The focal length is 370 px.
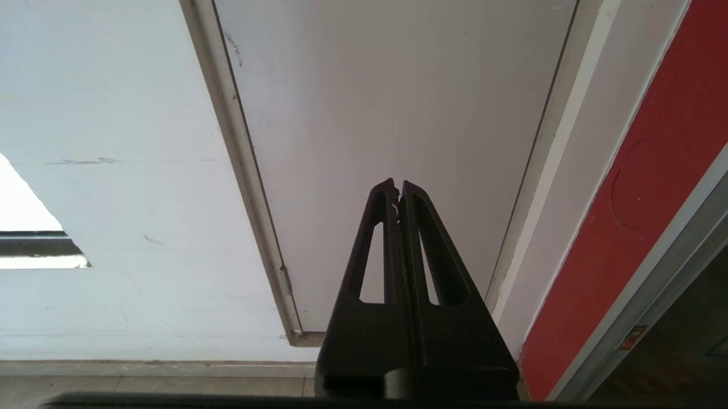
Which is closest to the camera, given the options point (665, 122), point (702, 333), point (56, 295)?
point (665, 122)

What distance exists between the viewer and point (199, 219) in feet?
2.495

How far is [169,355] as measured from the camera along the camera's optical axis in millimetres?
1166

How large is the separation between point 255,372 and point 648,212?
44.37 inches

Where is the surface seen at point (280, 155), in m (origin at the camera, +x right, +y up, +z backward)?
(-0.154, 0.097, -0.688)

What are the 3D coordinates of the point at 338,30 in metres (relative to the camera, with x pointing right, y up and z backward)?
(-0.037, 0.259, -0.540)

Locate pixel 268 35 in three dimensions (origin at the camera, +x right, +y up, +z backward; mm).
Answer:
(-141, 255, -547)

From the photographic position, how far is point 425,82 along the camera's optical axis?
1.927ft

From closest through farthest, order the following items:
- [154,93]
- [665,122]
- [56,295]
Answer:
[665,122]
[154,93]
[56,295]

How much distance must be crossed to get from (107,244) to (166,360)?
558 mm

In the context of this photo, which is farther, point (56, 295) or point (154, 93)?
point (56, 295)

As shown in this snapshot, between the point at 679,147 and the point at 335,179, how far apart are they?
20.90 inches

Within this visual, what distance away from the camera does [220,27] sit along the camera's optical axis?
1.774ft

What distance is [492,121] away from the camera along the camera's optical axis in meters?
0.631

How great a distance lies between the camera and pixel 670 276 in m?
0.552

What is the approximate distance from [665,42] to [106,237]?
106.4 cm

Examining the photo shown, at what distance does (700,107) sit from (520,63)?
0.231m

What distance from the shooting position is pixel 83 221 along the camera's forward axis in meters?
0.778

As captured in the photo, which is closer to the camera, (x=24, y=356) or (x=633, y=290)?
(x=633, y=290)

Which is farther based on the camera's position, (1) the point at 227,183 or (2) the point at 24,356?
(2) the point at 24,356

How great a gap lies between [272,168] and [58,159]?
1.257 ft

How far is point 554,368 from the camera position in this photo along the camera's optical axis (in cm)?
85.2

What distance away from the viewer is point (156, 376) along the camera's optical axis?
1.218 meters
